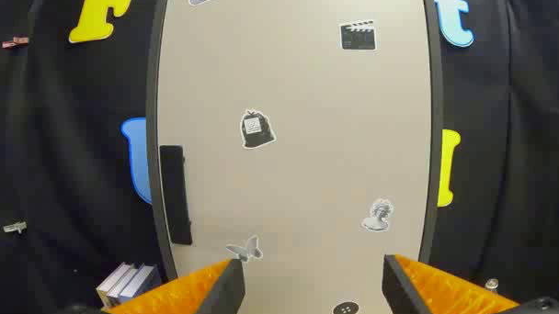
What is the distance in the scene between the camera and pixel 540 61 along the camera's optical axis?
707mm

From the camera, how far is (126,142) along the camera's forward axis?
825 millimetres

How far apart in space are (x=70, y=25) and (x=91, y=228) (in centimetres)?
78.3

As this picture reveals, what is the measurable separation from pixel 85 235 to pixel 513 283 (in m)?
1.531

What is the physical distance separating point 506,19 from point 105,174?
147.8cm

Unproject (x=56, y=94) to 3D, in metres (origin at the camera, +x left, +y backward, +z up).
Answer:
(0.747, -0.774, 0.213)

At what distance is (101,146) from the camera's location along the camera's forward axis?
81.4cm

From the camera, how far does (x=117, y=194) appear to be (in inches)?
32.49

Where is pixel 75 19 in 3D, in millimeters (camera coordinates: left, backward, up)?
(737, -767, 518)

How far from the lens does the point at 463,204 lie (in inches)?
34.08

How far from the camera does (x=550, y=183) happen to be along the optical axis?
70.0 cm

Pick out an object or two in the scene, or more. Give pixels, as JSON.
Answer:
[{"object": "dark handle", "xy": [175, 194]}, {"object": "shoe cabinet", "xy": [296, 140]}]

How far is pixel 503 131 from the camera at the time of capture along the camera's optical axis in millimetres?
817

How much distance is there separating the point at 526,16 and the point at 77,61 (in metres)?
1.594

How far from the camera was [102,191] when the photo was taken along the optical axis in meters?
0.817
